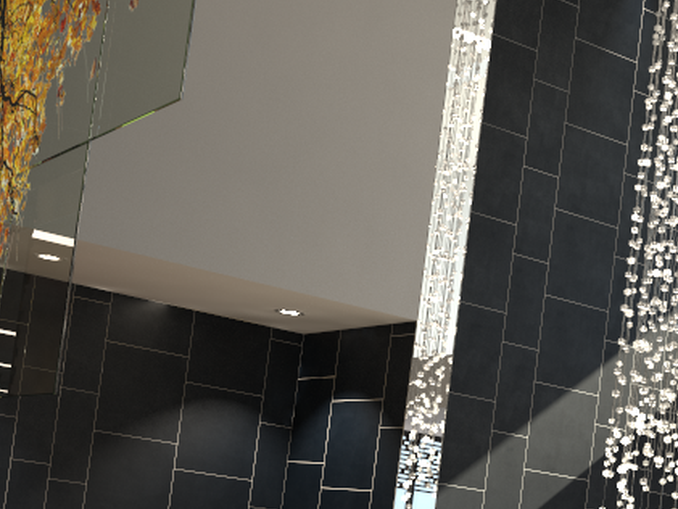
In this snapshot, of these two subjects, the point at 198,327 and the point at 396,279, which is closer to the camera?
the point at 396,279

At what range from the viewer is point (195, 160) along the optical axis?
7.63m

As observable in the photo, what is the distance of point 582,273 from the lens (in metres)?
9.08

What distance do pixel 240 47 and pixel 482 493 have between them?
3.01 meters

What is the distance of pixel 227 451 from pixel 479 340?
5.92 ft

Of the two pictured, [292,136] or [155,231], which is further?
[292,136]

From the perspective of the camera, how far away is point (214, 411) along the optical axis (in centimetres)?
897

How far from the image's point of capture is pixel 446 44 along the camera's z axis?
341 inches

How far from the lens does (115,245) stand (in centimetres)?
732

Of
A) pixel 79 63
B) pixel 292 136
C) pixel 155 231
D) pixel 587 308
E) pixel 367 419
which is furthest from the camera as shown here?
pixel 587 308

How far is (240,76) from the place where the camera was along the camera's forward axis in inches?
309

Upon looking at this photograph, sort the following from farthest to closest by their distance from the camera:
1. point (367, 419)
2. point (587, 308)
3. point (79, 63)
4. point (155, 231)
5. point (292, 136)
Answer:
point (587, 308) > point (367, 419) > point (292, 136) > point (155, 231) > point (79, 63)

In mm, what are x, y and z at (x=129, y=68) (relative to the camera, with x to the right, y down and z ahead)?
(-441, -384, 3008)

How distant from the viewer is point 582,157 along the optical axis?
9.18 meters

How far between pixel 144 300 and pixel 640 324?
309 centimetres

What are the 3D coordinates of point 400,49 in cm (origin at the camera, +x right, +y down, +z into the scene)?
(36, -118, 847)

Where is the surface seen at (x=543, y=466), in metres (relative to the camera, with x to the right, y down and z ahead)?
(1.30, 1.34, 8.75)

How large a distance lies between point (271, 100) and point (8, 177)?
4.43m

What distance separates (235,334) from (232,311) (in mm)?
303

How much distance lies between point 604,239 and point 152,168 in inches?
128

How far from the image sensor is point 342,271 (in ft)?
26.5

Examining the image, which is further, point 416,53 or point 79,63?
point 416,53

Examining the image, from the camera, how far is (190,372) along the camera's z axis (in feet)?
29.2
